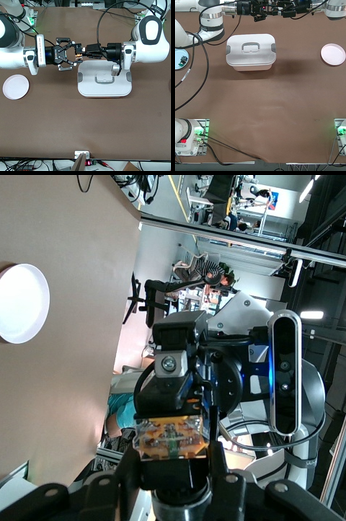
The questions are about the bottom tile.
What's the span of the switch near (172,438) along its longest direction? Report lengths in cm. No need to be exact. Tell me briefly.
Lengthwise, the switch near (172,438) comes in at around 4 cm.
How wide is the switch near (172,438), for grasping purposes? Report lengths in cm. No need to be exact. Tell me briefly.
The physical width of the switch near (172,438) comes out to 2 cm.
